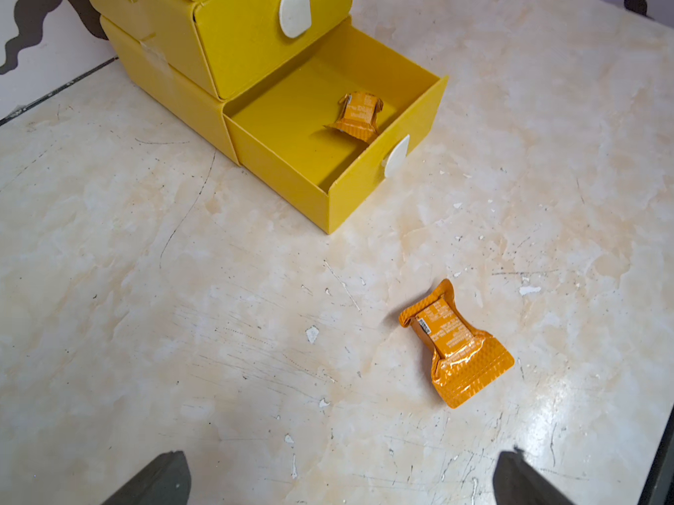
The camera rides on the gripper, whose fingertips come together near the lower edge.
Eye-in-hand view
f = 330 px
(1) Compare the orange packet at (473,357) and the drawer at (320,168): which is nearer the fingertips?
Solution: The orange packet is the closer one.
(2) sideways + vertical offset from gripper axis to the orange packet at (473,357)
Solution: The gripper should go 112 mm to the right and 80 mm down.
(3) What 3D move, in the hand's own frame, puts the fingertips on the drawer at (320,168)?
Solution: The fingertips will meet the drawer at (320,168) after a gripper-frame move of 12 mm to the left, 31 mm up and 311 mm forward.
